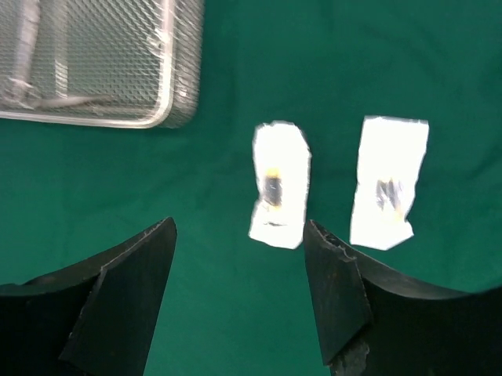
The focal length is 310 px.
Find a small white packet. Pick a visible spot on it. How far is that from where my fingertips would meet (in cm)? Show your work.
Where the fingertips would meet: pixel (238, 226), depth ≈ 14.9 cm
Small white packet: pixel (393, 145), depth ≈ 25.6 cm
Ahead = object depth − fingertip depth = 25.6 − 14.9 = 10.7 cm
Right of the fingertips ≈ 12.5 cm
Down from the fingertips ≈ -5.6 cm
Distance = √(ahead² + right² + down²) = √(10.7² + 12.5² + (-5.6)²) = 17.4 cm
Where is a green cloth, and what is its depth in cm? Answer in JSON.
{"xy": [319, 64], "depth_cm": 26.9}
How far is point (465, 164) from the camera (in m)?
0.248
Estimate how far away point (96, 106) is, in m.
0.333
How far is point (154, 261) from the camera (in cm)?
11.9
